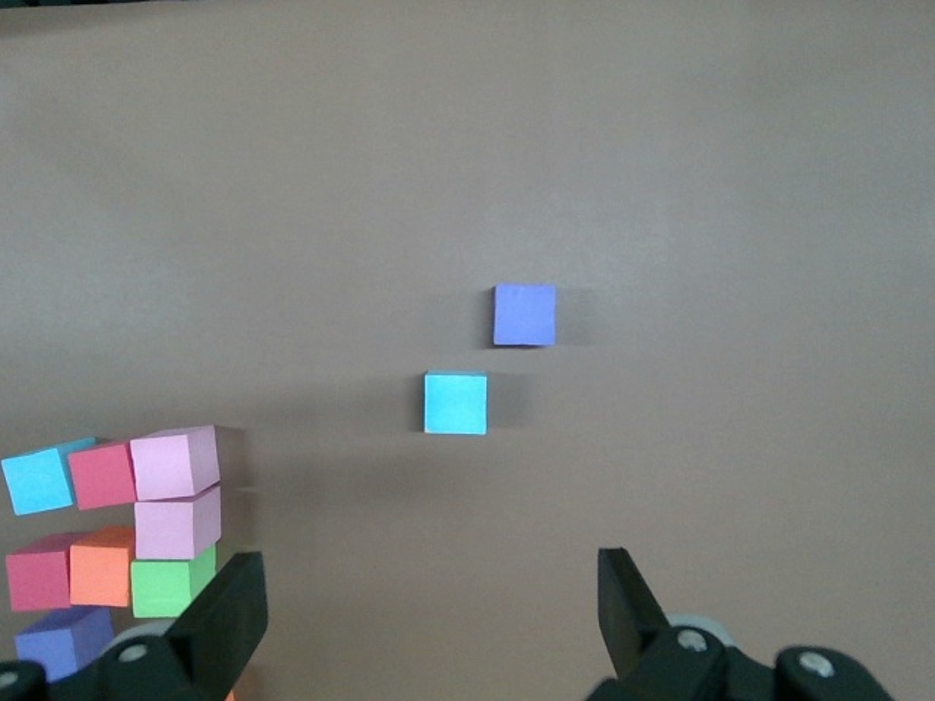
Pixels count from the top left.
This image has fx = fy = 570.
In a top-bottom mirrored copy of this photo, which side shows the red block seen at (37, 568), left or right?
Left.
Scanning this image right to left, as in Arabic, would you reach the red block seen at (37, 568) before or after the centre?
After.
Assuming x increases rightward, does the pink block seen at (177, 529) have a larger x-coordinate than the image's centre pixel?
No.
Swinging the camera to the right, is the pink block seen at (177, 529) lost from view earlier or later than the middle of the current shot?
Earlier.
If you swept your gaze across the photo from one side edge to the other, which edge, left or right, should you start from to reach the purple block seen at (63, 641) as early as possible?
Left.
